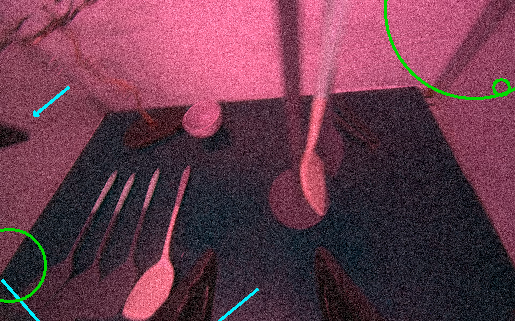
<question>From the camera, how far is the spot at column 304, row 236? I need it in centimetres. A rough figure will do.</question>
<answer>39 centimeters</answer>
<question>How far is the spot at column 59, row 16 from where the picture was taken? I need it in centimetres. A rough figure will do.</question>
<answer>36 centimeters</answer>
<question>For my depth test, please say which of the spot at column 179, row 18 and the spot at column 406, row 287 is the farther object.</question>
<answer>the spot at column 179, row 18</answer>
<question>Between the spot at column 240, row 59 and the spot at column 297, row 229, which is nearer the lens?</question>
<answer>the spot at column 297, row 229</answer>
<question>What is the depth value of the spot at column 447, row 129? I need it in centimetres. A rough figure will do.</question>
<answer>46 centimeters</answer>
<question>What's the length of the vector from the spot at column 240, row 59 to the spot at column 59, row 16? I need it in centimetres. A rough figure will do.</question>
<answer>38 centimeters</answer>
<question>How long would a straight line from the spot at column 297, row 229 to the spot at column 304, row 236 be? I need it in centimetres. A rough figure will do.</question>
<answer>2 centimeters</answer>
